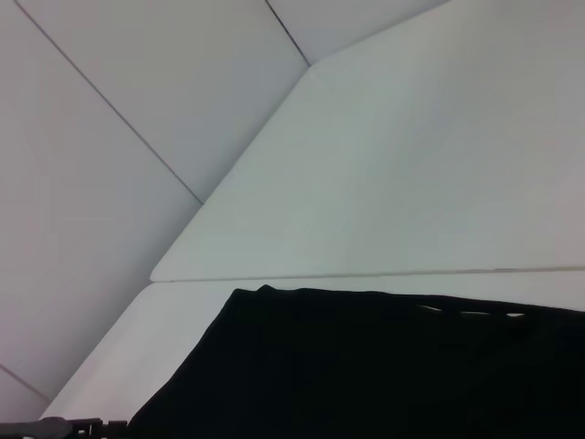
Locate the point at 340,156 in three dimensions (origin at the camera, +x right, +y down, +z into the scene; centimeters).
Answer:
(5.8, -8.8, 74.9)

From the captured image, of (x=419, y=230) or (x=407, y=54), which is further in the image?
(x=407, y=54)

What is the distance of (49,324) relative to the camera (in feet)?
2.683

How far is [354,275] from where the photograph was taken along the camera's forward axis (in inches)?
21.10

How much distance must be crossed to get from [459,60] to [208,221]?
436 mm

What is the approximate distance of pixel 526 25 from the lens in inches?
27.48

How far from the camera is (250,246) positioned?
71.9 cm

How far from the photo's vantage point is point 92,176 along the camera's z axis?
2.807ft

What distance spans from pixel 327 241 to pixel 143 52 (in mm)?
506

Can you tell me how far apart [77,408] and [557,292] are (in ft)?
1.892

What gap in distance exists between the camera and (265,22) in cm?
107.3

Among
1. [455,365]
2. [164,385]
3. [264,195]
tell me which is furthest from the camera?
[264,195]

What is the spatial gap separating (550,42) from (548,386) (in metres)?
0.444

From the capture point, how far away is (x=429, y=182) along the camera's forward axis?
57.3 centimetres

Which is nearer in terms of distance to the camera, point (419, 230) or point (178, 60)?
point (419, 230)

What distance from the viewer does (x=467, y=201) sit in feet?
1.678

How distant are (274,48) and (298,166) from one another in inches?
15.00

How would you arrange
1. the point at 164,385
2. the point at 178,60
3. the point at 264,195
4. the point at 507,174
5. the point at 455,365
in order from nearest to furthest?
the point at 455,365 → the point at 507,174 → the point at 164,385 → the point at 264,195 → the point at 178,60

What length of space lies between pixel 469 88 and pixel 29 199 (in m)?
0.615

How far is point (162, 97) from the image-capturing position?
93.0cm

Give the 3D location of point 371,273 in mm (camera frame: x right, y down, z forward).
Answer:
(70, 48, 521)

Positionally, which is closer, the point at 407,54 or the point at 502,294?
the point at 502,294

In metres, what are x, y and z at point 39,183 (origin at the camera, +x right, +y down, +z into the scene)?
(-0.371, -0.056, 0.805)
